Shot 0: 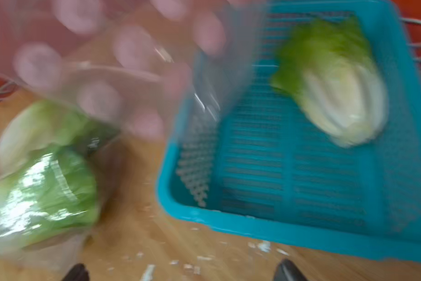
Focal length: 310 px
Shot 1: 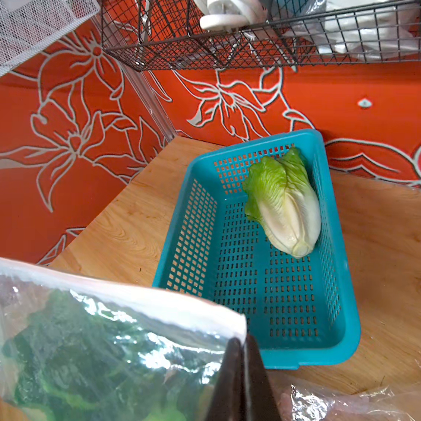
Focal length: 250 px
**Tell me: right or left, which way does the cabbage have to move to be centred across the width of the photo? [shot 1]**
left

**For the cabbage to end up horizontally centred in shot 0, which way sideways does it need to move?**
left

